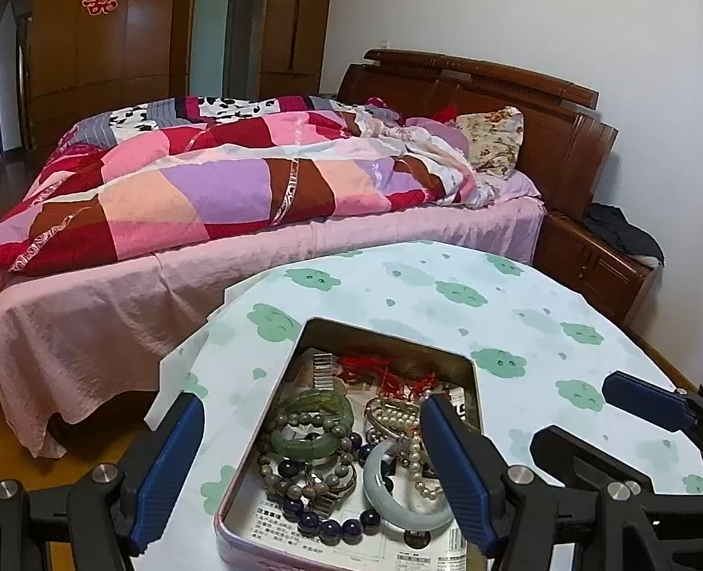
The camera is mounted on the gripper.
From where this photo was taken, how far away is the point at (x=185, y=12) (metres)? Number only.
2.05
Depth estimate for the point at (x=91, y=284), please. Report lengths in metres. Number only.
0.60
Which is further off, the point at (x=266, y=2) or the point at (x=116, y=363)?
point at (x=266, y=2)
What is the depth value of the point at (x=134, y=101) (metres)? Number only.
2.37
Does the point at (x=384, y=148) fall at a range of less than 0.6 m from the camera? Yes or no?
no
